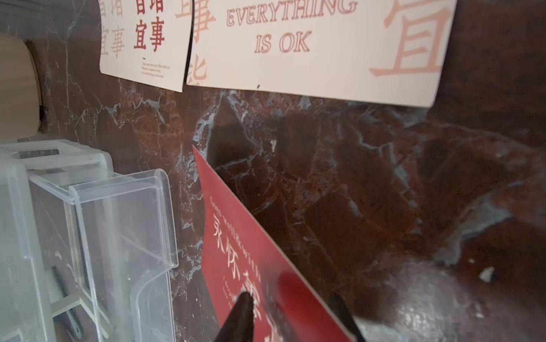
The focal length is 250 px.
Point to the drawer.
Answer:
[121, 211]

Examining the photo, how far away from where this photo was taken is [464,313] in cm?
9.5

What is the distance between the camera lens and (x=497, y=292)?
8.7 centimetres

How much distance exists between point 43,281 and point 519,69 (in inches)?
14.37

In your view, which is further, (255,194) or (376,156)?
(255,194)

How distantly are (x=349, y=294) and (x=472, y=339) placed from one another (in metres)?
0.049

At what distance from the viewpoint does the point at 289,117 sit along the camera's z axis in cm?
13.0

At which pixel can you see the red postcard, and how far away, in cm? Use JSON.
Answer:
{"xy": [238, 243], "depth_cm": 12.3}

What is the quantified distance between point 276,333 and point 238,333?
24 mm

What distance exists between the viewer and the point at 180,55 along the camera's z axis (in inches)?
6.85

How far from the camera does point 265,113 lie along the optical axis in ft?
0.458

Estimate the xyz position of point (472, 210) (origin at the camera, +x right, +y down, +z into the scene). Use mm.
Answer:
(71, 13, 88)

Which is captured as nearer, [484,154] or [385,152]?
[484,154]

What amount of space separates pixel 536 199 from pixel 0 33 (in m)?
0.637

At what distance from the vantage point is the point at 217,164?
17.4cm

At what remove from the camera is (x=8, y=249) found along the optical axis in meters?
0.243

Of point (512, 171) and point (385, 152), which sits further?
point (385, 152)

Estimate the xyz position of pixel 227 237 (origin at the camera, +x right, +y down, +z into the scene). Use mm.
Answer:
(-24, 32, 138)

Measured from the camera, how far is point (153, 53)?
0.638 feet
